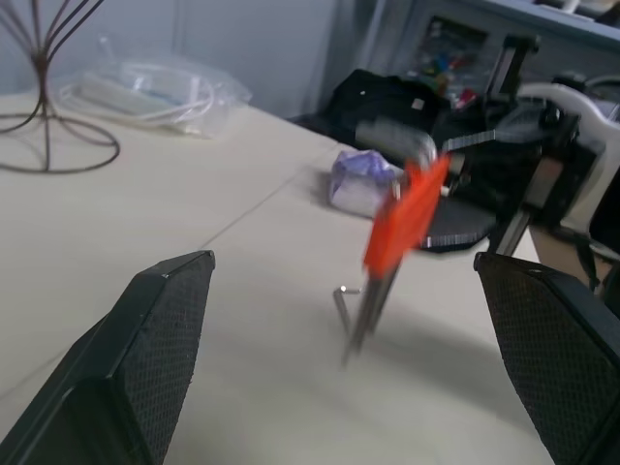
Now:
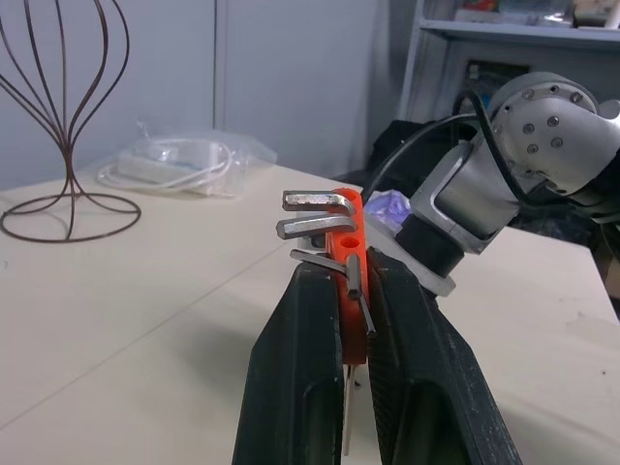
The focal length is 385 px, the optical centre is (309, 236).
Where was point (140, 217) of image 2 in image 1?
[120, 151]
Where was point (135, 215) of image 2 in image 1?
[113, 149]
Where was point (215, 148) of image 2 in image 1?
[196, 83]
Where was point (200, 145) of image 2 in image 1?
[179, 77]
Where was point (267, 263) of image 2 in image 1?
[261, 212]
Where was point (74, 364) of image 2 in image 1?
[96, 307]
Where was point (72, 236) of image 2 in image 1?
[50, 167]
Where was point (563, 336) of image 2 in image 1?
hidden
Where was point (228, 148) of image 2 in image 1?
[209, 84]
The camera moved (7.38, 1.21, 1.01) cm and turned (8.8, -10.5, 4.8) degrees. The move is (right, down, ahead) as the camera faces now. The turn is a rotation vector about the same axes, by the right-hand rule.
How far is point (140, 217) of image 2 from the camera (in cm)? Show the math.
In image 1: (120, 151)
Lens distortion: small
With the camera's turn undone = (120, 151) rotated by (-8.8, 10.5, -4.8) degrees = (200, 227)
Parallax in x = 200 - 140 = 60 px
Pixels from centre = 200 - 309 = -109 px
Depth = (focal length × move right - pixels from centre × move ahead) / parallax = (385 × 7.38 - (-109) × 1.01) / 60 = (2841.3 - (-110.09)) / 60 = 2951.39 / 60 = 49.2 cm
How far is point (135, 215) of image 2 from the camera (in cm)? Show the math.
In image 1: (113, 149)
Lens distortion: small
With the camera's turn undone = (113, 149) rotated by (-8.8, 10.5, -4.8) degrees = (194, 226)
Parallax in x = 194 - 135 = 59 px
Pixels from centre = 194 - 309 = -115 px
Depth = (focal length × move right - pixels from centre × move ahead) / parallax = (385 × 7.38 - (-115) × 1.01) / 59 = (2841.3 - (-116.15)) / 59 = 2957.45 / 59 = 50.1 cm
